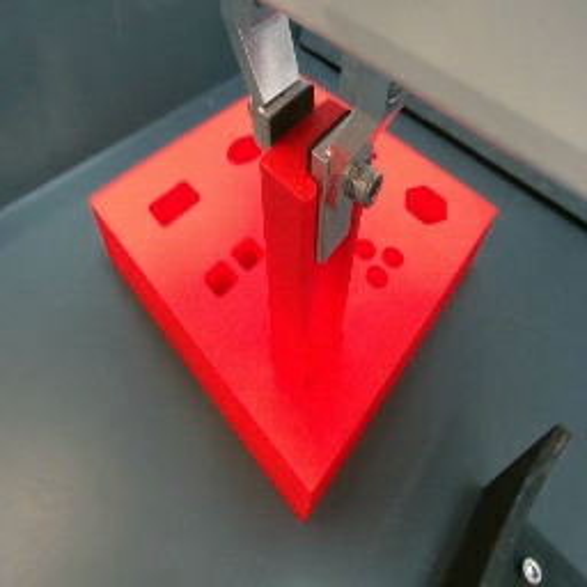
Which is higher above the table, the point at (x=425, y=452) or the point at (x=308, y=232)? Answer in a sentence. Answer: Of the point at (x=425, y=452) and the point at (x=308, y=232), the point at (x=308, y=232) is higher.
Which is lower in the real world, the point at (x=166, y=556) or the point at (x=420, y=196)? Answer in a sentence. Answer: The one that's lower is the point at (x=166, y=556).
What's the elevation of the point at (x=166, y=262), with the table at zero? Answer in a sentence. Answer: Relative to the table, the height of the point at (x=166, y=262) is 4.9 cm.
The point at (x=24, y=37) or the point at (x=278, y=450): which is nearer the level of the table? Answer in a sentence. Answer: Of the point at (x=24, y=37) and the point at (x=278, y=450), the point at (x=278, y=450) is lower.
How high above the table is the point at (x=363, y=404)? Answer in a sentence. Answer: Measured up from the table, the point at (x=363, y=404) is at 4.9 cm.
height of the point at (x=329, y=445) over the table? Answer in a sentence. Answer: Relative to the table, the height of the point at (x=329, y=445) is 4.9 cm.
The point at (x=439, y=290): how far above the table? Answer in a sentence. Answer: The point at (x=439, y=290) is 4.9 cm above the table.
